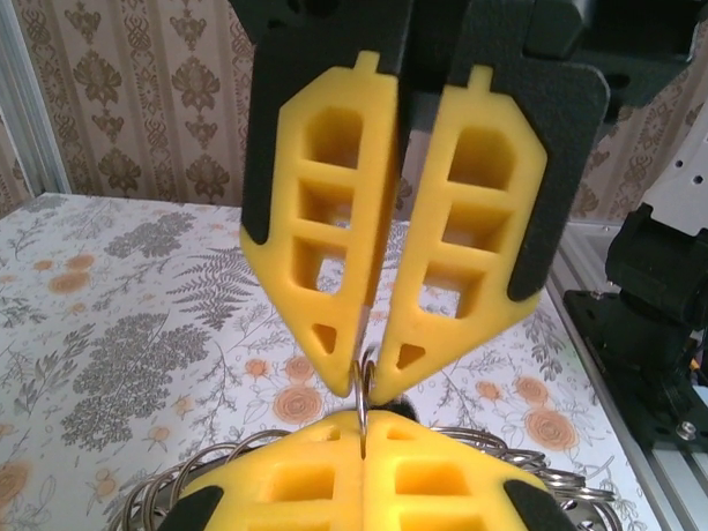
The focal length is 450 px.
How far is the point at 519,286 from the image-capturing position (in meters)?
0.079

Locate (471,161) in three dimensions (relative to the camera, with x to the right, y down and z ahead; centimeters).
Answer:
(2.2, -1.9, 8.4)

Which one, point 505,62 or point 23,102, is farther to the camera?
point 23,102

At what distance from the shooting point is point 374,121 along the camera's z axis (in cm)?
7.8

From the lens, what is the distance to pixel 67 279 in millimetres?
491

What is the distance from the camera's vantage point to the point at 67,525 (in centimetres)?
27.6

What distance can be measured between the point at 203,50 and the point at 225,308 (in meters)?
0.368

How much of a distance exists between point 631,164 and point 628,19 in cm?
66.3

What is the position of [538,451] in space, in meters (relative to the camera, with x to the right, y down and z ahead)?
(0.139, 0.140, 0.334)

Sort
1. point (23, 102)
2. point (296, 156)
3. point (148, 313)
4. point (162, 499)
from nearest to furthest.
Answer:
point (296, 156), point (162, 499), point (148, 313), point (23, 102)

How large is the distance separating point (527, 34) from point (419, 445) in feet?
0.227

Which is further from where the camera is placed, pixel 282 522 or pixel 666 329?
pixel 666 329

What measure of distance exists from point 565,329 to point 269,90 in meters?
0.458

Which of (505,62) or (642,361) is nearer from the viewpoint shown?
(505,62)

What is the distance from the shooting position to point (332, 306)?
0.282 feet

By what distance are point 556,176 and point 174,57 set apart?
0.660 meters

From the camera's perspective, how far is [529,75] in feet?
0.238

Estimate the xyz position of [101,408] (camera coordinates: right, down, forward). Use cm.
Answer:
(-20.0, 11.3, 35.1)

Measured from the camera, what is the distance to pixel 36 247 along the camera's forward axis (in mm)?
543

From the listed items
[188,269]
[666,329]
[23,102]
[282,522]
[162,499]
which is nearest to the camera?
[282,522]

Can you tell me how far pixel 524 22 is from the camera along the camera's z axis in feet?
0.235

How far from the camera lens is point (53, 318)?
0.437 metres

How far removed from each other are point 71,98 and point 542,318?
70.5 cm
